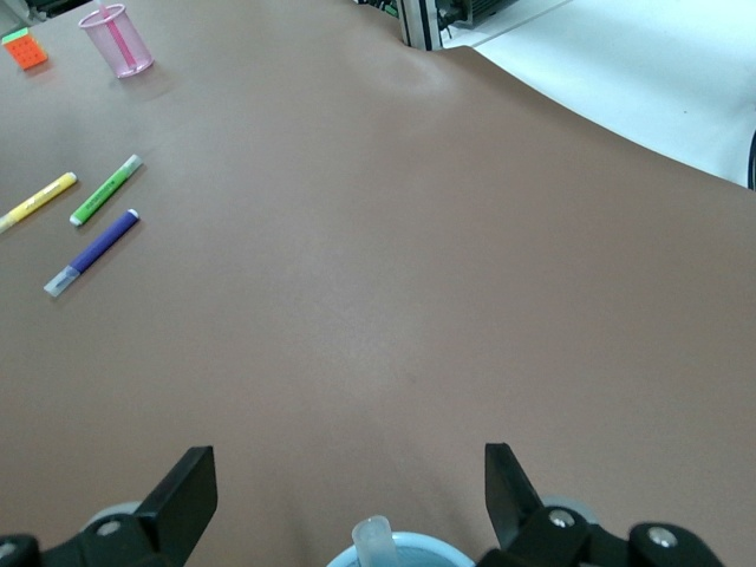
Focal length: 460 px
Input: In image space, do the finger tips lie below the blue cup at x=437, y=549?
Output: no
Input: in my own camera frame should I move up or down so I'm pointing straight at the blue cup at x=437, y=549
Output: down
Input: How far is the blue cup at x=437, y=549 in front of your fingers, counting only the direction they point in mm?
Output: about 15 millimetres
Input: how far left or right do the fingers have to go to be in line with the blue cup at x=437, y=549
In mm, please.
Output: right 34 millimetres
